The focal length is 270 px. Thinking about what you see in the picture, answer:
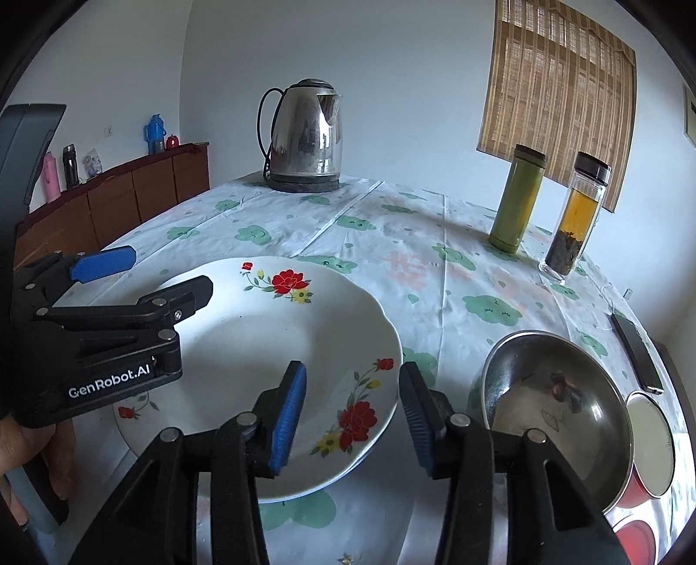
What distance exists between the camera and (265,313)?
19.1 cm

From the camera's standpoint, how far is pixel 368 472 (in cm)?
12.6

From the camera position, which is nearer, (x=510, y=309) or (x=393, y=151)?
(x=510, y=309)

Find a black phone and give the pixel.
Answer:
(637, 352)

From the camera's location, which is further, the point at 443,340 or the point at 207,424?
the point at 443,340

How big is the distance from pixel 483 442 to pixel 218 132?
2502 mm

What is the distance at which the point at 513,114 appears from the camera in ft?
3.739

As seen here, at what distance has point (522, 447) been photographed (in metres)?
0.062

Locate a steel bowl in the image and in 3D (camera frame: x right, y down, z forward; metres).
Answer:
(557, 409), at (0.132, 0.070, 0.121)

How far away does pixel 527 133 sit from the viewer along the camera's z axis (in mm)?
1170

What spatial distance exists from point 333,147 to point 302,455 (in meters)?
0.544

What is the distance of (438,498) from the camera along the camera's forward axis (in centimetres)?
11.2

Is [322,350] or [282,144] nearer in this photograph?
[322,350]

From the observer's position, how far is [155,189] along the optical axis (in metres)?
1.480

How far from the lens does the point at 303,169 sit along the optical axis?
487mm

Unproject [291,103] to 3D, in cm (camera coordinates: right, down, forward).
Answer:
(-11.9, -39.2, 42.1)

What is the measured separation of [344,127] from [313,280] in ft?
5.624

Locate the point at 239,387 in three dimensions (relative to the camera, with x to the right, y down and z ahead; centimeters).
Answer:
(-6.7, 5.3, 14.5)

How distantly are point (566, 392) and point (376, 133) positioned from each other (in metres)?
1.753
